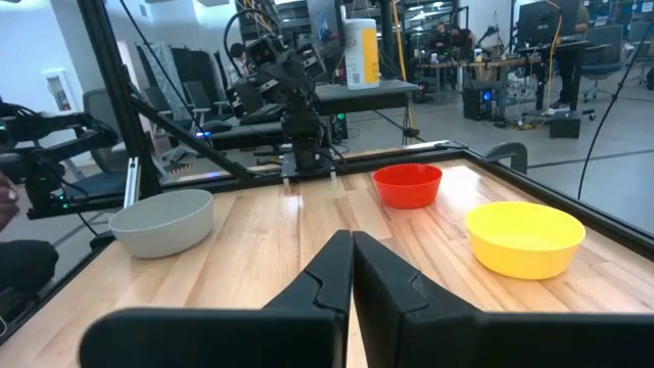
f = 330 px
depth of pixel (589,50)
around 143.5 in

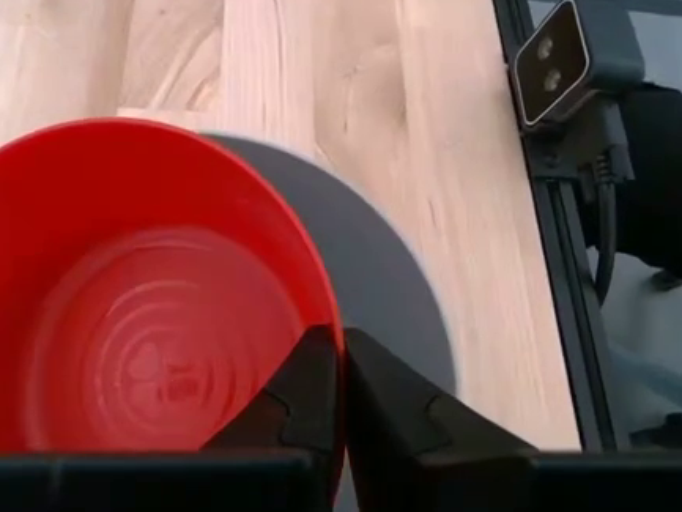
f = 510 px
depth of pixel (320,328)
around 4.1 in

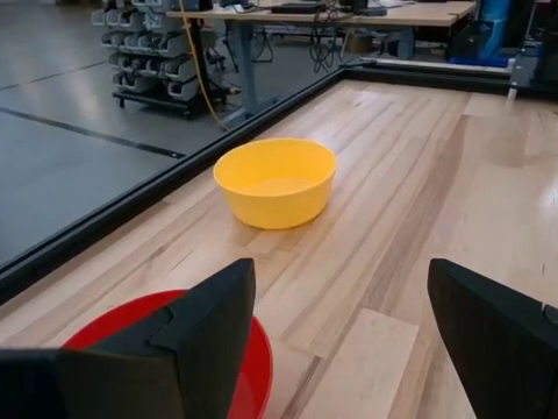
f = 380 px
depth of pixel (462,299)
around 3.3 in

